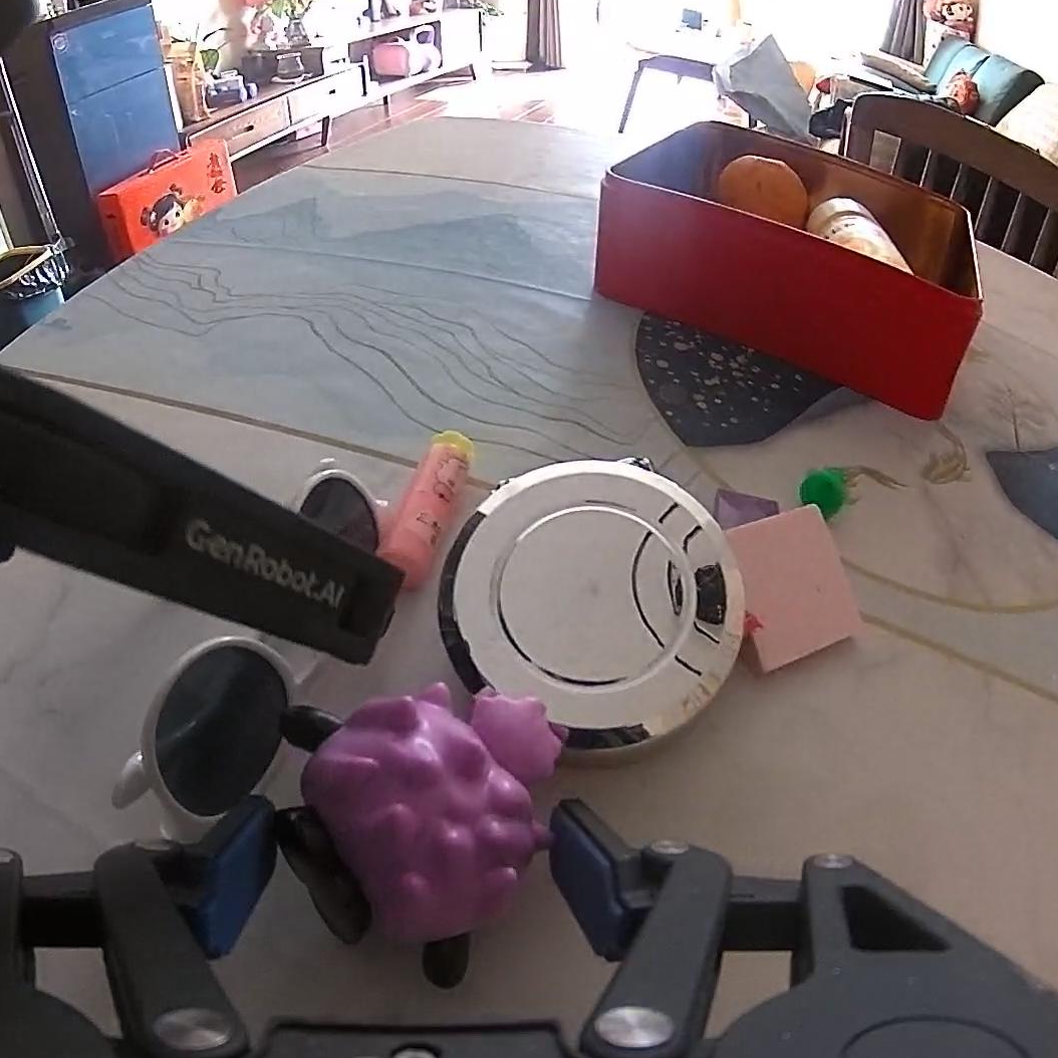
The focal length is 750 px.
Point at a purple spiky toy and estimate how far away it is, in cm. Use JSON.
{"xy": [424, 809], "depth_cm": 12.2}
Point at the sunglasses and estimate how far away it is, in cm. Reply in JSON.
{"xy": [223, 739], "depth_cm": 15.6}
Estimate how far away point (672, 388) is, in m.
0.28
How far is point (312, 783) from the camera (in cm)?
12.9
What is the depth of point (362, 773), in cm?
12.5
